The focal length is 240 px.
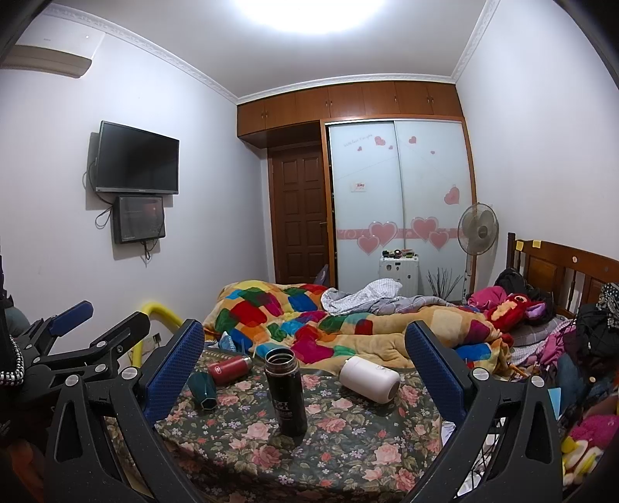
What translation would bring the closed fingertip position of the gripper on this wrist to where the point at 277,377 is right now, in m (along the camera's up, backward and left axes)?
(-0.168, -0.234, 0.041)

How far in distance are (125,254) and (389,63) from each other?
2781 mm

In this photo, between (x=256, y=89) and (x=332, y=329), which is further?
(x=256, y=89)

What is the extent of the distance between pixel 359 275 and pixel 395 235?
0.552m

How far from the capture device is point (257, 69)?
1.803 m

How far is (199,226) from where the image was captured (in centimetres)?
196.7

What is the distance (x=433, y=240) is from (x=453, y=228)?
0.251m

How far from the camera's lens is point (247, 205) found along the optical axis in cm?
281.8

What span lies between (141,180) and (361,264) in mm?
2077

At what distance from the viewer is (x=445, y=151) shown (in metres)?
1.928

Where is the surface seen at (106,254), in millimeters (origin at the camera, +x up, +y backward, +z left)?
(9, -1062, 1153)

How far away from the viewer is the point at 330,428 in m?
0.406

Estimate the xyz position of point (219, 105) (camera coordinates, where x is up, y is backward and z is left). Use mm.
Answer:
(1620, -2104, 887)

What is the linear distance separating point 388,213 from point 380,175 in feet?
1.266

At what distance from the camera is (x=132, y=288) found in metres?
1.252

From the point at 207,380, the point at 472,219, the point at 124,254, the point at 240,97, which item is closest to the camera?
the point at 207,380

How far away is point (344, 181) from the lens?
231.3 cm

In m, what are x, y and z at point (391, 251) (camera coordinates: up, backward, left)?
(0.044, -2.150, -0.849)

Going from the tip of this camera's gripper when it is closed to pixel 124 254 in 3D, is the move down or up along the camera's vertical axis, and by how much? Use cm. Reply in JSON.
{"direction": "up", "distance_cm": 4.4}

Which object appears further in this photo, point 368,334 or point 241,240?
point 241,240

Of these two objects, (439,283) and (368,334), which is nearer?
(368,334)

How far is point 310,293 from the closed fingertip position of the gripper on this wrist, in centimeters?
126.6

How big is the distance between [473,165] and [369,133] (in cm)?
114.6

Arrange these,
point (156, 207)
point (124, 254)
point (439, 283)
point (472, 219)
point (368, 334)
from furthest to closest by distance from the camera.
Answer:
point (439, 283)
point (472, 219)
point (156, 207)
point (124, 254)
point (368, 334)

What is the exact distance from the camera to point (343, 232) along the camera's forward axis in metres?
2.396

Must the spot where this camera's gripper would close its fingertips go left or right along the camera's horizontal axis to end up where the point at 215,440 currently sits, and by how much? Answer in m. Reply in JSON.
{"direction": "left", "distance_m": 0.185}

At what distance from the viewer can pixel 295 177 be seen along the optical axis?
306.2 centimetres
